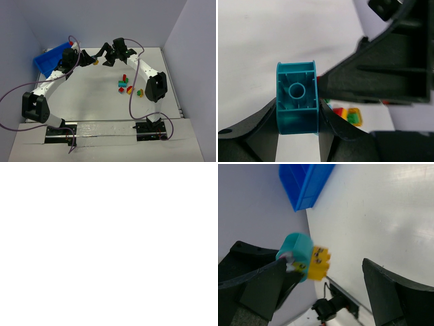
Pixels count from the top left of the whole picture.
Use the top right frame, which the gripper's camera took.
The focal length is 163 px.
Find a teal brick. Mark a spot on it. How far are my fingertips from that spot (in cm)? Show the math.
Where the fingertips would meet: pixel (299, 100), depth ≈ 14.9 cm
Teal brick: pixel (297, 101), depth ≈ 12.3 cm
Forward = object depth − fingertip depth = 12.3 − 14.9 = -2.6 cm
Right of the fingertips ≈ 0.0 cm
Down from the fingertips ≈ -0.3 cm
Distance = √(forward² + right² + down²) = √((-2.6)² + 0.0² + (-0.3)²) = 2.6 cm
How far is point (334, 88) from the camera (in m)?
0.123
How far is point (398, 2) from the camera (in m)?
0.198
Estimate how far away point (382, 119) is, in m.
0.677
